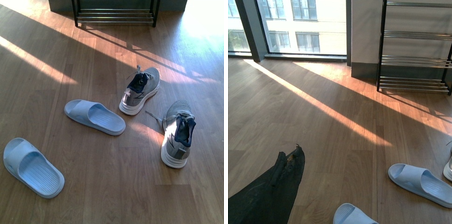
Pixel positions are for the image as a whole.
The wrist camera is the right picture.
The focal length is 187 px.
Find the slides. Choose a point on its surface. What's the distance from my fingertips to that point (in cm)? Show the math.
Where the fingertips would meet: at (378, 153), depth ≈ 10.2 cm
Slides: at (423, 184), depth ≈ 62.9 cm
Forward = object depth − fingertip depth = 62.9 − 10.2 = 52.7 cm
Right of the fingertips ≈ 20.0 cm
Down from the fingertips ≈ 21.6 cm
Distance = √(forward² + right² + down²) = √(52.7² + 20.0² + 21.6²) = 60.4 cm
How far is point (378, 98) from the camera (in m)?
1.169
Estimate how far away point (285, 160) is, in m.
0.083
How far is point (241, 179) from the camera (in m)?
0.659
